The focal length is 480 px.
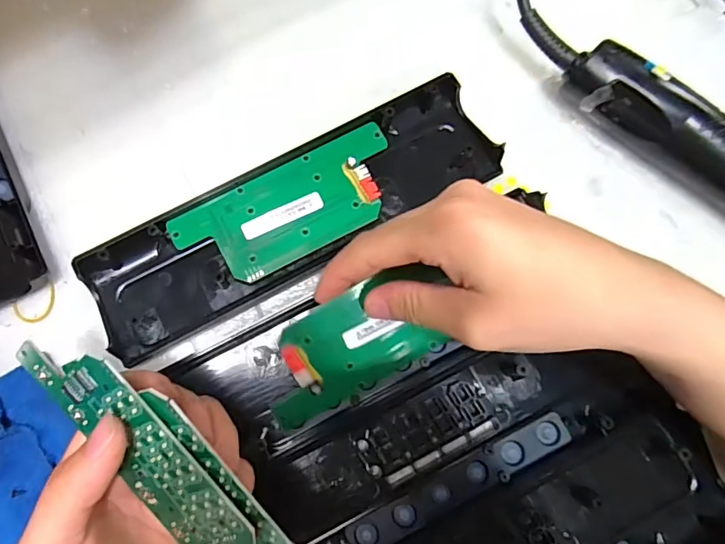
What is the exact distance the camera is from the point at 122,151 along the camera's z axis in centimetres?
29.1

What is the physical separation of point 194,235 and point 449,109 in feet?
0.571

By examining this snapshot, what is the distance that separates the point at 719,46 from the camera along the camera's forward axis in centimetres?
35.1

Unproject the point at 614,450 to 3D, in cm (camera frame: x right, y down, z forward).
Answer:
(12.9, 9.4, 27.6)

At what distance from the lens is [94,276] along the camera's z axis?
0.834 ft

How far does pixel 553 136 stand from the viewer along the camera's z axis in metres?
0.323

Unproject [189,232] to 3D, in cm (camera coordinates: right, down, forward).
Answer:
(-10.1, -2.3, 26.6)

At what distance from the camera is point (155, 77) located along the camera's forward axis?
1.002ft

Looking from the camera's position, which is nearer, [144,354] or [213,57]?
[144,354]

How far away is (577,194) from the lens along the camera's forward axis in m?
0.317

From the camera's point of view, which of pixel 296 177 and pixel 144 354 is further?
pixel 296 177

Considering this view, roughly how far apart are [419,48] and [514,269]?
7.87 inches

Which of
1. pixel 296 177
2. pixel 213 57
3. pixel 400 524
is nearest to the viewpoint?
pixel 400 524

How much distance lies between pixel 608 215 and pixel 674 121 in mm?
58

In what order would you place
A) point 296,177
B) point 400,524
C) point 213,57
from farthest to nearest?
point 213,57 > point 296,177 > point 400,524

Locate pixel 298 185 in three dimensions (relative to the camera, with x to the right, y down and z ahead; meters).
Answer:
(-0.040, -0.051, 0.281)

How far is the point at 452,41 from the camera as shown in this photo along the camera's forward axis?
1.092 ft

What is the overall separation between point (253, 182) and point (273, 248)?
42 millimetres

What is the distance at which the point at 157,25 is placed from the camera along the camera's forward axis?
1.030 feet

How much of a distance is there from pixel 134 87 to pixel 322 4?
13.9 centimetres

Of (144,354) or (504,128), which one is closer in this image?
(144,354)

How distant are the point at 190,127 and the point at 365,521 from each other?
0.253m

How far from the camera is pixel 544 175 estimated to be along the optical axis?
314 mm
